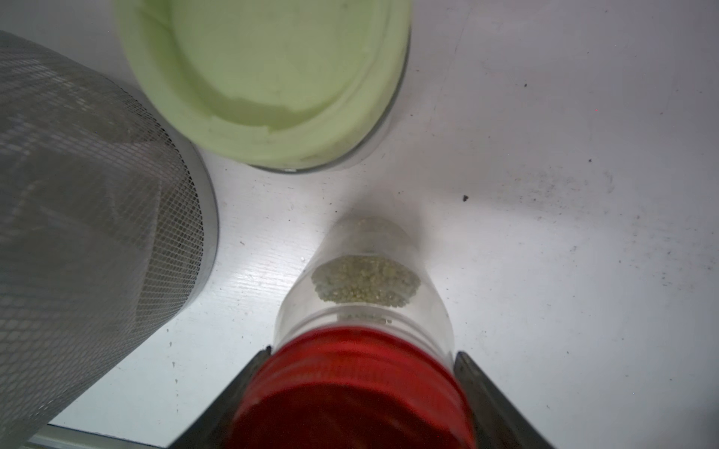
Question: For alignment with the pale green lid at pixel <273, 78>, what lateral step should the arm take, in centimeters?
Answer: left by 2.7

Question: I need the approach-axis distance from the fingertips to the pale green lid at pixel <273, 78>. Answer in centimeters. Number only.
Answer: 2.2

